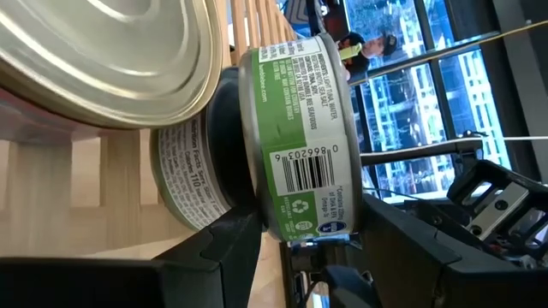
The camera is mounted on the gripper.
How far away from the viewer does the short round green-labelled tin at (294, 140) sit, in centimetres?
Maybe 8.7cm.
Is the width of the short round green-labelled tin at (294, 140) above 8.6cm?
No.
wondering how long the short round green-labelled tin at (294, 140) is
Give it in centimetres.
It comes to about 7.0cm.
